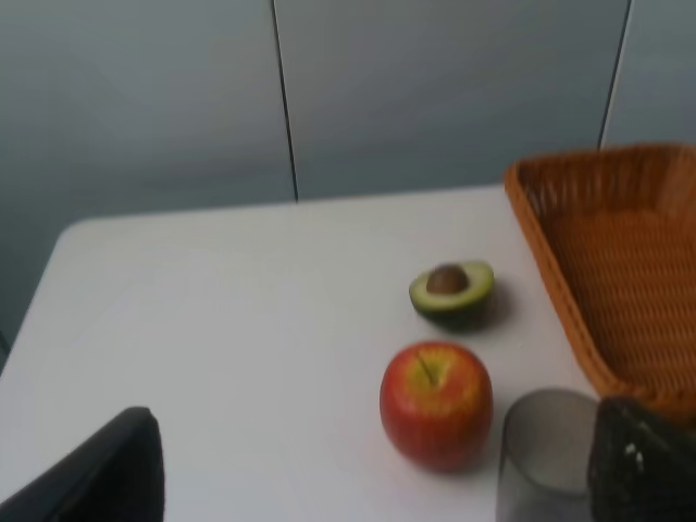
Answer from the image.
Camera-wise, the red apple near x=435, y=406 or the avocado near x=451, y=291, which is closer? red apple
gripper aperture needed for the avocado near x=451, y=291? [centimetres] 6.6
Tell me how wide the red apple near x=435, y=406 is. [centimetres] 7.5
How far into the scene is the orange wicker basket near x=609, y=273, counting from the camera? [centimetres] 58.5
